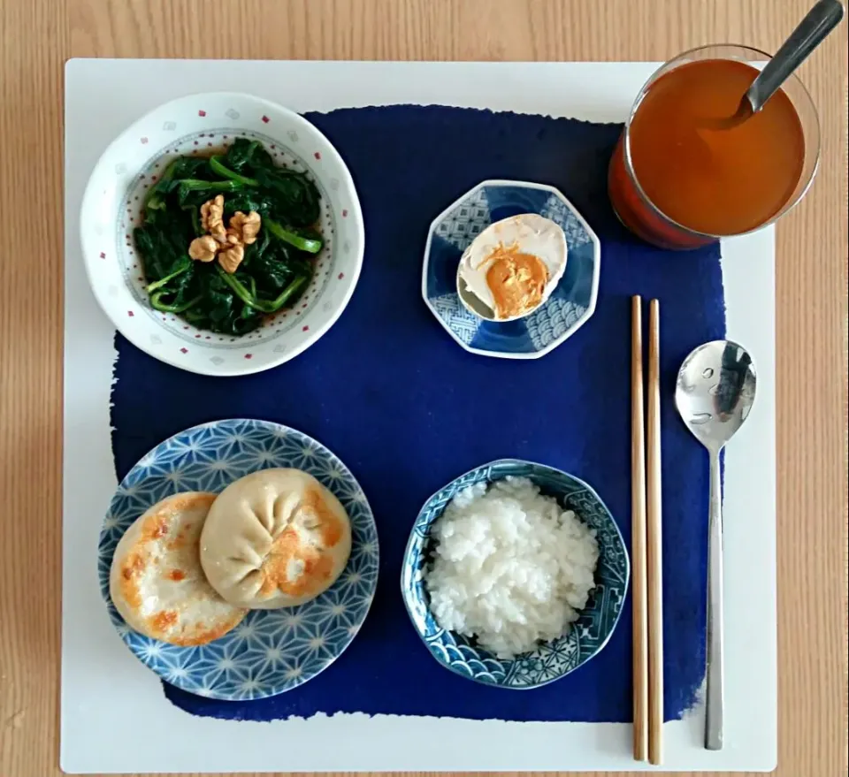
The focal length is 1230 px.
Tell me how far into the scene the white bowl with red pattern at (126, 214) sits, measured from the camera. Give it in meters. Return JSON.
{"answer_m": 0.577}
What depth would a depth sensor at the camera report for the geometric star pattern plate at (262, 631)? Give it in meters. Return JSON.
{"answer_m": 0.587}
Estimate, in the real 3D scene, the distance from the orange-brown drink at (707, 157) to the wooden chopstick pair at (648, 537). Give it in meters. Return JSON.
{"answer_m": 0.184}
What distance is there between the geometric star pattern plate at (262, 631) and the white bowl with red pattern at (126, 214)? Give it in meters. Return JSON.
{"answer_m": 0.208}
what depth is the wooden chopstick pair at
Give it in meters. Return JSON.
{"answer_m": 0.603}
